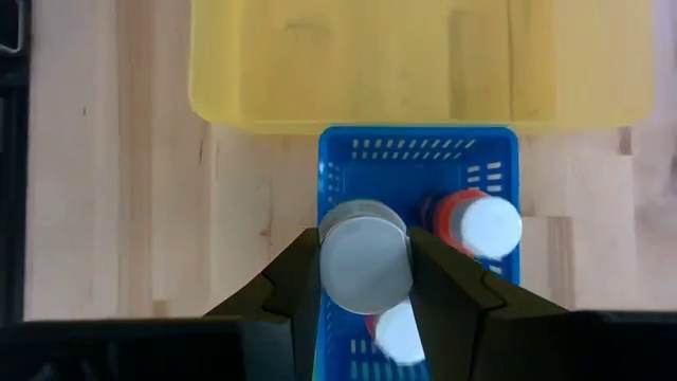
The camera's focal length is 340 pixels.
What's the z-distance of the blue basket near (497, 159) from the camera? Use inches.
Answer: around 8.1 inches
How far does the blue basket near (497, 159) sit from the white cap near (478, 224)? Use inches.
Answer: around 2.9 inches
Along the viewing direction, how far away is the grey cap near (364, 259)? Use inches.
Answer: around 3.8 inches
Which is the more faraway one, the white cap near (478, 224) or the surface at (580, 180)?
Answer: the surface at (580, 180)
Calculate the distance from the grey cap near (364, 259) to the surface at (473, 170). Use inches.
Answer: around 6.5 inches
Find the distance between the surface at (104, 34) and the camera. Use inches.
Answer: around 10.3 inches
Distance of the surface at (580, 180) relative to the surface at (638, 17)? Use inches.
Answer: around 5.1 inches
